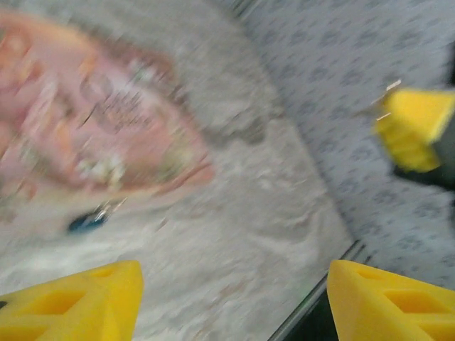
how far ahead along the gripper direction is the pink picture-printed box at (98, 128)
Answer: 0.168 m.
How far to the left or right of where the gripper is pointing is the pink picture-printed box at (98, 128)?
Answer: Left: 0.121 m.
